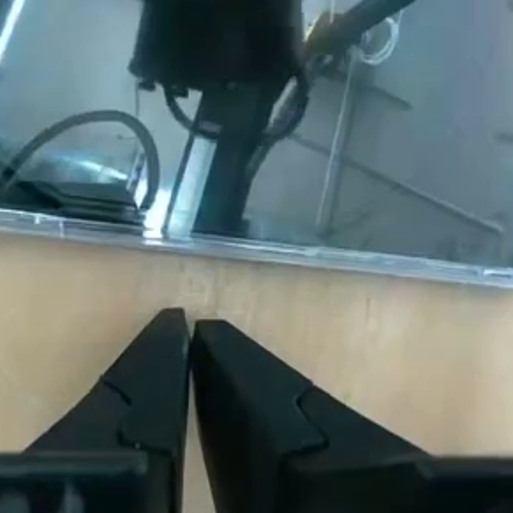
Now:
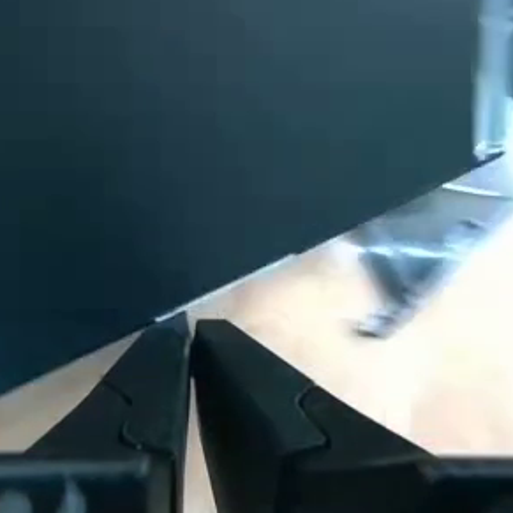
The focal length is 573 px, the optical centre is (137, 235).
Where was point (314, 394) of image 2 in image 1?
on the gripper
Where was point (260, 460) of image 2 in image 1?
on the gripper
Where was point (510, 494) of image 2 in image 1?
on the gripper
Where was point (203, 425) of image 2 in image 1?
on the gripper
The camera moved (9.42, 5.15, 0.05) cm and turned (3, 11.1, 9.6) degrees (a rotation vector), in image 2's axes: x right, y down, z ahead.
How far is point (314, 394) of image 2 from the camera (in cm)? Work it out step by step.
Match in image 1: it moves with the camera, so can't triangulate
Estimated depth ≈ 7.1 cm
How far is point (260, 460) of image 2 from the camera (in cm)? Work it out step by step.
Match in image 1: it moves with the camera, so can't triangulate
Estimated depth ≈ 6.5 cm
